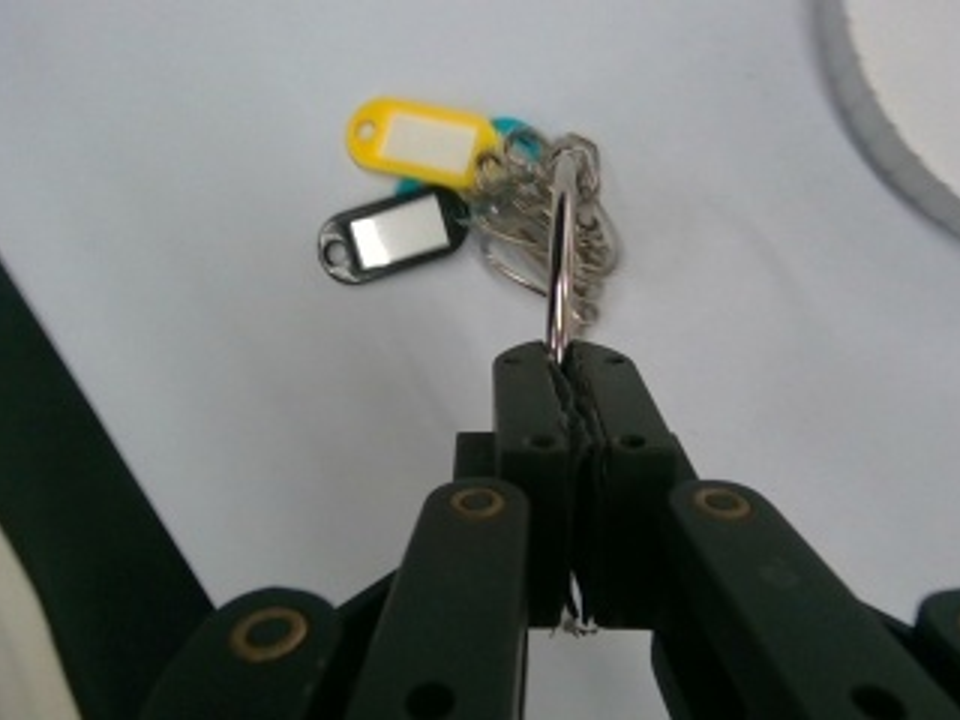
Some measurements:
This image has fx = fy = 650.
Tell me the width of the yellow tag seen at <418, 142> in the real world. Maybe 2.1 centimetres.
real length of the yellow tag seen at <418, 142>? around 4.0 centimetres
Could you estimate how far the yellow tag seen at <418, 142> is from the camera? It's 19.0 centimetres away.
